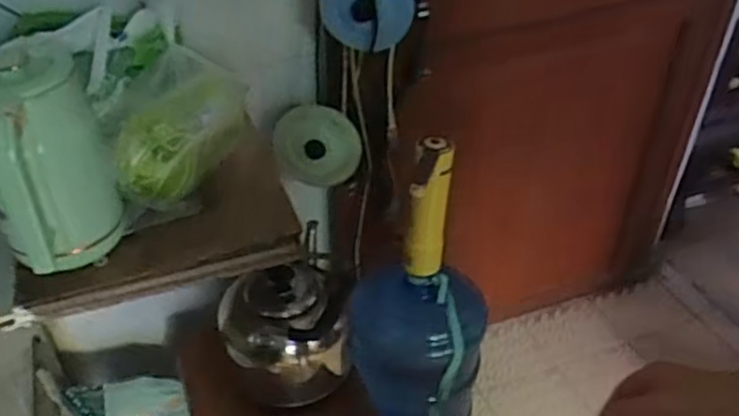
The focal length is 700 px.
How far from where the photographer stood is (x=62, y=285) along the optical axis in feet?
2.682

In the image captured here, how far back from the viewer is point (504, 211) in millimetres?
1774

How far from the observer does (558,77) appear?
4.773 ft

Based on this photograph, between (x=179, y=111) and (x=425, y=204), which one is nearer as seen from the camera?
(x=179, y=111)

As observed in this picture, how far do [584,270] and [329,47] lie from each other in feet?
3.938

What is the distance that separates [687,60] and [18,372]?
1505 mm

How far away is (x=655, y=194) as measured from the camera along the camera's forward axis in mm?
1934

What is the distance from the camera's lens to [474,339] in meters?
1.347

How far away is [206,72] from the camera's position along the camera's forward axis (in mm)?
1006

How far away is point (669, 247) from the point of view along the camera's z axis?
2.112 metres

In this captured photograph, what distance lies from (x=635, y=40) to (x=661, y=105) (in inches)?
10.71

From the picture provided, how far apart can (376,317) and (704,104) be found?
3.327ft

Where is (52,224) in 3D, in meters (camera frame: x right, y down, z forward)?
(-0.375, 0.019, 0.797)

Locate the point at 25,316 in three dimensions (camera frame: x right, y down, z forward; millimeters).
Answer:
(-418, 131, 810)

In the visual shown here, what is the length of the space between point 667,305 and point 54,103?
1563mm

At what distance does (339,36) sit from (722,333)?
1.258 m

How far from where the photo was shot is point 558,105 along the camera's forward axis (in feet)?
5.061

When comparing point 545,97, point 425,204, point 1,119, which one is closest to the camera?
point 1,119

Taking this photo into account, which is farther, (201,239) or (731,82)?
(731,82)

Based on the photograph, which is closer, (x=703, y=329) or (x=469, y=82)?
(x=469, y=82)

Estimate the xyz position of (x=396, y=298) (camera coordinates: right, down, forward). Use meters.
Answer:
(0.048, 0.167, 1.299)

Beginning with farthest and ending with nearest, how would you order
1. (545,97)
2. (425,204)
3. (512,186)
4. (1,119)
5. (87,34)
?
(512,186)
(545,97)
(425,204)
(87,34)
(1,119)

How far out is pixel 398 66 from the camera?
3.920ft
